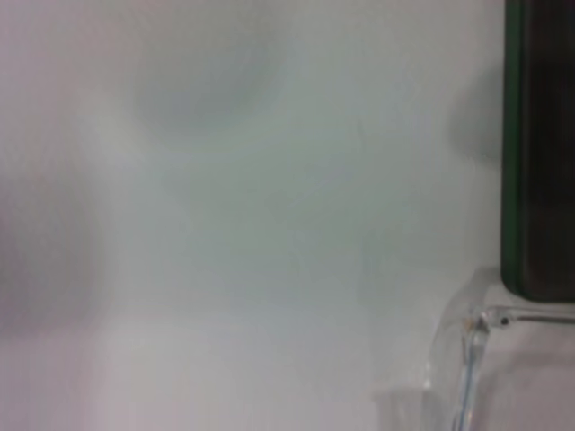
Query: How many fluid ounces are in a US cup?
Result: 8 fluid ounces
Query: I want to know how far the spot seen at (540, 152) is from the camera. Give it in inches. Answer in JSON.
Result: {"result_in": 7.8}
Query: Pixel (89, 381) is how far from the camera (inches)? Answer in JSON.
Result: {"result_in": 8.4}
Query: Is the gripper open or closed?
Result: I can't tell, because the gripper's fingers aren't clearly visible in this photo.
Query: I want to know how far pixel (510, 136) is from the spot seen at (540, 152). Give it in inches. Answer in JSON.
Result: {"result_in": 0.5}
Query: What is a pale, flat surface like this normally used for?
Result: Setting things down on
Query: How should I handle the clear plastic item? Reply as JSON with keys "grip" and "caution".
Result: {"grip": "Hold it gently by an edge", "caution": "Avoid squeezing hard, as clear plastic may crack or bend"}
